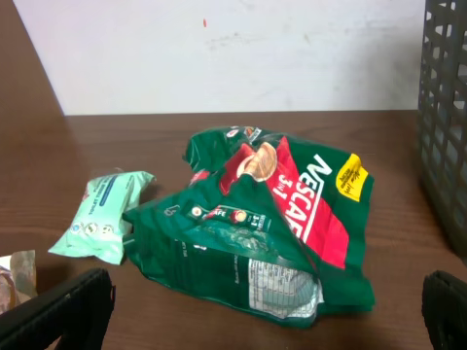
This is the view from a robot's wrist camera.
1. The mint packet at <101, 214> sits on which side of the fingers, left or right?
left
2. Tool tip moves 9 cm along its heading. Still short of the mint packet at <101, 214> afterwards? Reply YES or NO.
YES
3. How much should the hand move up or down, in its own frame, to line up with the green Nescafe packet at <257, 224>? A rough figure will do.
down by 7 cm
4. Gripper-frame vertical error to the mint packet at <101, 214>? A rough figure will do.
down by 11 cm
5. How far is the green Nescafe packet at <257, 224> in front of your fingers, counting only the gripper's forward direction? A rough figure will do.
around 13 cm
